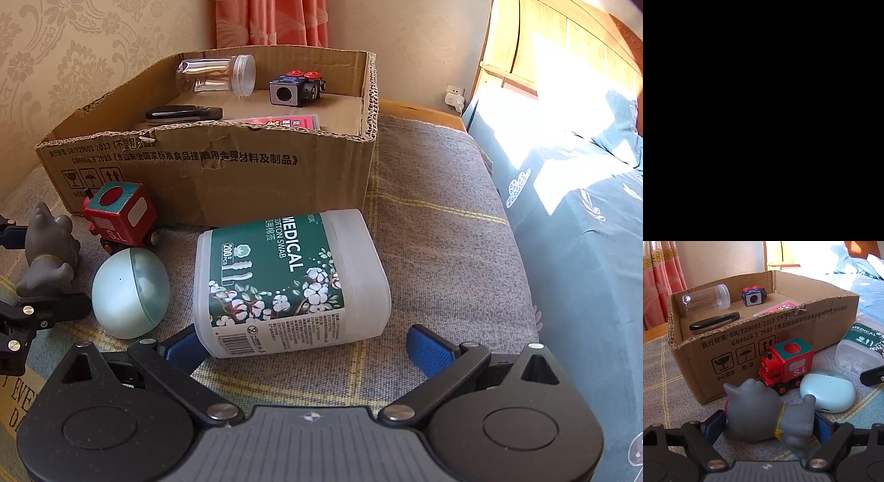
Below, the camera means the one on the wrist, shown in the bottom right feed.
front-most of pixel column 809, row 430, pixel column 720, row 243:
Pixel column 809, row 430
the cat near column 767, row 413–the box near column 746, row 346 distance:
0.068m
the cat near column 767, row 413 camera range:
0.122m
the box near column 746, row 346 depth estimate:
0.161m
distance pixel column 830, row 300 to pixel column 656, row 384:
0.244m
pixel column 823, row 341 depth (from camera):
0.221m
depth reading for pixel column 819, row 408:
0.152m
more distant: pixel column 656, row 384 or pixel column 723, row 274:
Pixel column 723, row 274
